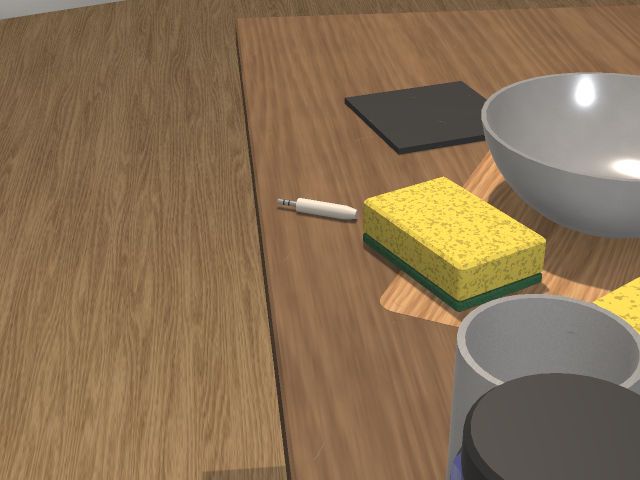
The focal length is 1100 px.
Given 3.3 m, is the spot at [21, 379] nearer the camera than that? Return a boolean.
true
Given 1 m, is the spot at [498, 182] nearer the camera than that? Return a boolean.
true
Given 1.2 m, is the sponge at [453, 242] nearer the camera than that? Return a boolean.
true
